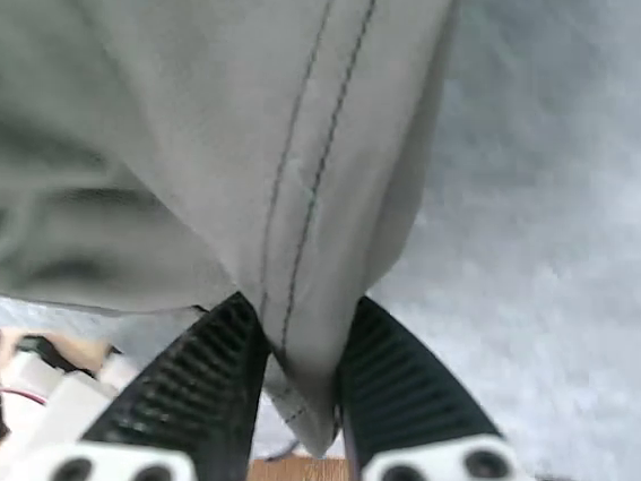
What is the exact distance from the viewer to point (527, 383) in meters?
0.218

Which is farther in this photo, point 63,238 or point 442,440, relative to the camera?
point 63,238

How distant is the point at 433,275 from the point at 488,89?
0.072 meters

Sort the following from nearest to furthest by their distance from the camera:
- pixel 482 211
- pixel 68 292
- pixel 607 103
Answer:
pixel 607 103 → pixel 482 211 → pixel 68 292

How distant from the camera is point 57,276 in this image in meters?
0.201

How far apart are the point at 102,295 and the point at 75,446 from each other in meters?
0.136

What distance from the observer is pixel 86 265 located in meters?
0.197

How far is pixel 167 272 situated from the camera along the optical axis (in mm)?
195

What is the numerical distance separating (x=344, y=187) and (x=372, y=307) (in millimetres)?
35

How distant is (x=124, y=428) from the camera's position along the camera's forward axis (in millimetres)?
85

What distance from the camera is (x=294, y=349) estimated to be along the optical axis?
11.4 centimetres

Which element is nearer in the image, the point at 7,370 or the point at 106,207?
the point at 106,207

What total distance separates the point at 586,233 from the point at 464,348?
6.9 cm

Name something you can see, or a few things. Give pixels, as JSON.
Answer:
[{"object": "olive shirt", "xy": [181, 106]}]

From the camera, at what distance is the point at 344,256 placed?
104 millimetres

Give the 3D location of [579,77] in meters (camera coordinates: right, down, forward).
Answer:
(0.071, -0.045, 0.142)

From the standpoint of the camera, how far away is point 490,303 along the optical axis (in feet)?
0.641

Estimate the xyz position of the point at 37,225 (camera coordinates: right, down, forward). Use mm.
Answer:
(-104, -5, 188)
